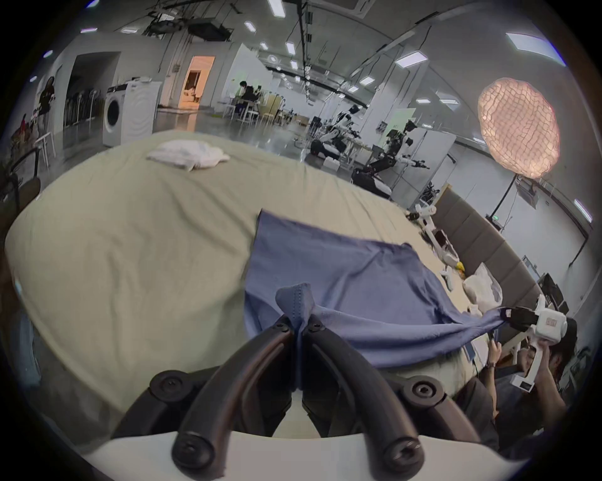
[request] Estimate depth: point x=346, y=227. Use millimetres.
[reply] ~551 millimetres
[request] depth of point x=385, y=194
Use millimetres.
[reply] ~2622 millimetres
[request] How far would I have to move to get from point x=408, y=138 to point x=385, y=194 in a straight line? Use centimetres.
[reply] ~97.7 centimetres
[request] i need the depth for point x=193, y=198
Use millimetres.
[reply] ~368 millimetres
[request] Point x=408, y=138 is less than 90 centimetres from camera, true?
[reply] no
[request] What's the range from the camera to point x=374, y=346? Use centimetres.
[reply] ~22.6 centimetres
